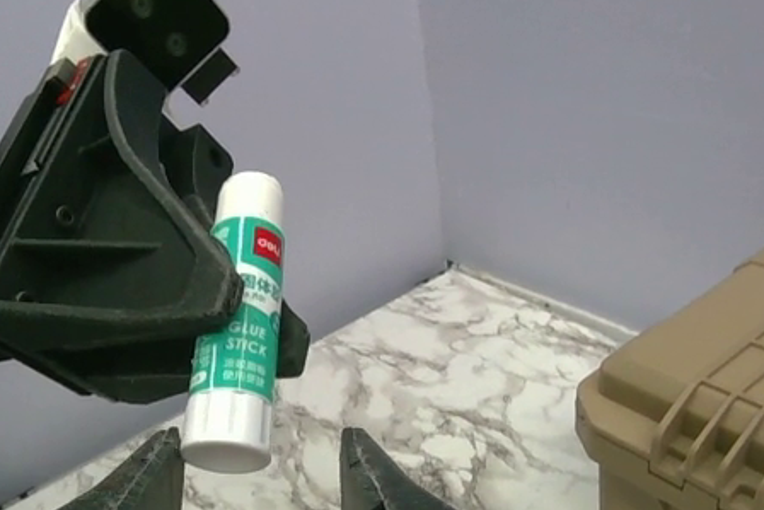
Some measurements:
The lateral shift required before the jaws line up with the white glue cap seen at <225, 422> is 0.7 cm to the left.
